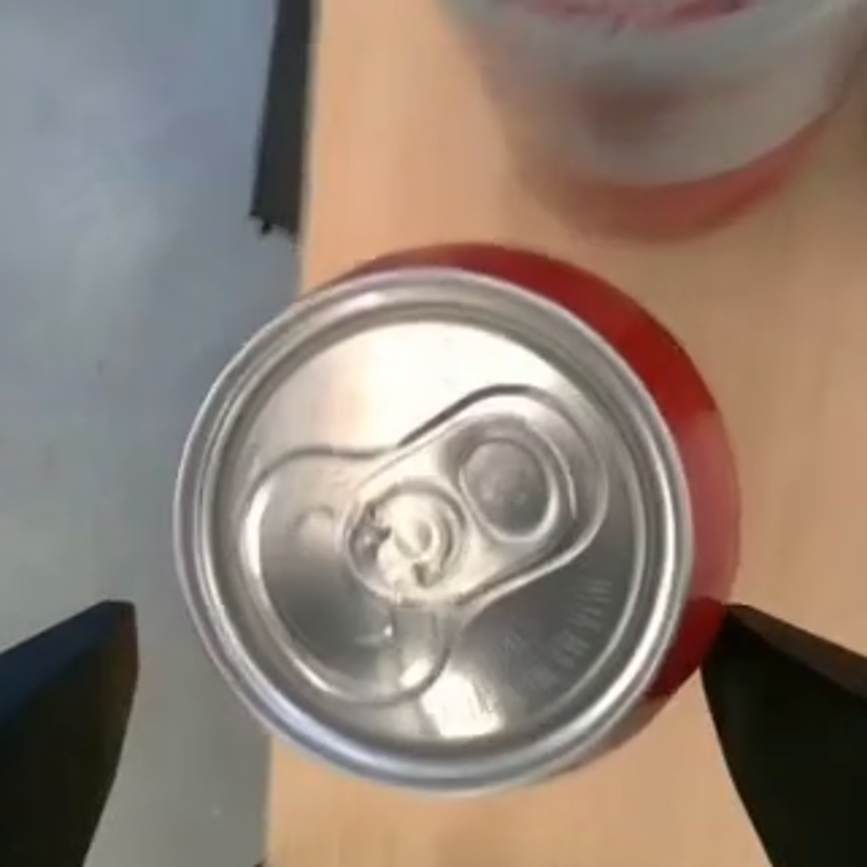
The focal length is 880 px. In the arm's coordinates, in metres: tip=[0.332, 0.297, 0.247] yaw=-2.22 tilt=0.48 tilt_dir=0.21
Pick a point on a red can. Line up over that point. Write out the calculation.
Red can: at (455, 528)
Spot straight below the gripper: (420, 647)
Error right in the picture ≈ 0.009 m
Error up in the picture ≈ 0.016 m
Picture right, in the arm's axes = (cos(yaw), sin(yaw)) = (cos(-2.22), sin(-2.22)) = (-0.605, -0.797)
Picture up, in the arm's axes = (-sin(yaw), cos(yaw)) = (0.797, -0.605)
Move = error right × picture right + error up × picture up = 0.009 × (-0.605, -0.797) + 0.016 × (0.797, -0.605) = (0.007, -0.017) m
New position = tip + move = (0.332, 0.297) + (0.007, -0.017) = (0.339, 0.280) m
Distance to move = √(0.007² + (-0.017)²) = 0.018 m
Lined up already (within 0.02 m)? 0.018 < 0.02, so yes
